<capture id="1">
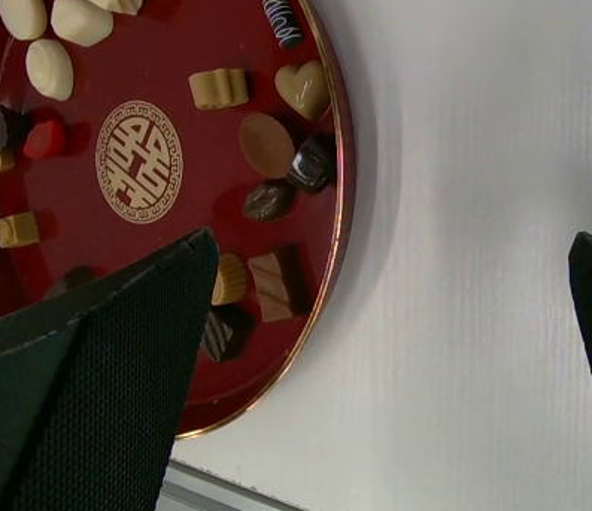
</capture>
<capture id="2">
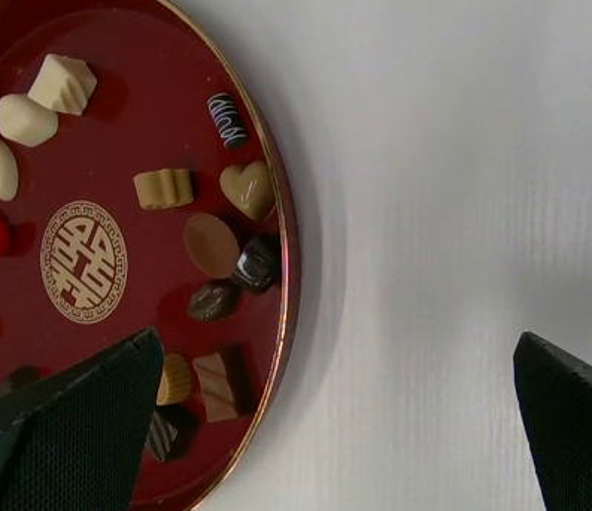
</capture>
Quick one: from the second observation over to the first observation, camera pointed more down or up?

down

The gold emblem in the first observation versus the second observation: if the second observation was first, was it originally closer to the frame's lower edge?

yes

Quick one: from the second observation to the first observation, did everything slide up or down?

up

